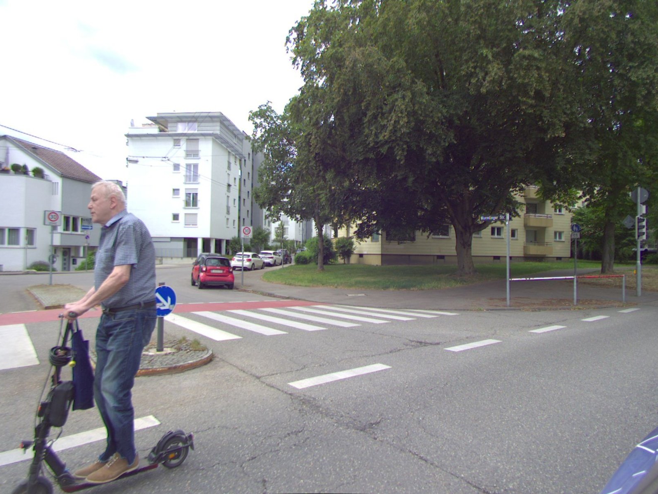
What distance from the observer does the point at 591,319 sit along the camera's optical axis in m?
10.3

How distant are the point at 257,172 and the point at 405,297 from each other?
17384 millimetres

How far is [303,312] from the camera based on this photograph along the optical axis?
1101 centimetres

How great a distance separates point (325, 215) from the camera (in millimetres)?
27965

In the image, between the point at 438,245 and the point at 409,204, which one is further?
the point at 438,245

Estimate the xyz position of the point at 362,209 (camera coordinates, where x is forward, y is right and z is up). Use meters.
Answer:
(22.11, 1.81, 1.94)

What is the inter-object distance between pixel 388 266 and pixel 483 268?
646cm

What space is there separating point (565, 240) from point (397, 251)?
20556mm

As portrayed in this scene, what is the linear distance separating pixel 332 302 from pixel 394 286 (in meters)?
5.44

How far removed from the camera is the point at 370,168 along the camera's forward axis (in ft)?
54.3

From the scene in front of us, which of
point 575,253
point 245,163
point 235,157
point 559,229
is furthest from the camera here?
point 245,163

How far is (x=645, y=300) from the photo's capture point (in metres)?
14.7

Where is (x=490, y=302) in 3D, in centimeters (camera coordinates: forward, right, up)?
(1383, 540, -180)

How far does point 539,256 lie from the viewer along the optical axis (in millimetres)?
40313

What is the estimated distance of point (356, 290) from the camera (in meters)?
17.4

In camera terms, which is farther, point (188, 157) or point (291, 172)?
point (188, 157)

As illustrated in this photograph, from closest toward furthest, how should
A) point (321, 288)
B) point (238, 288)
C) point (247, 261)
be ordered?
point (321, 288)
point (238, 288)
point (247, 261)

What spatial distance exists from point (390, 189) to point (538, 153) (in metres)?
7.41

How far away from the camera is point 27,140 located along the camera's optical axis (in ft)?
118

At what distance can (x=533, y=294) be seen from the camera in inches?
633

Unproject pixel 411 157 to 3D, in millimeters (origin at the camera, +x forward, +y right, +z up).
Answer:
(15809, 3165, 3336)

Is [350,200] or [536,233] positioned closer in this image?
[350,200]

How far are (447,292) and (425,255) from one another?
688 inches
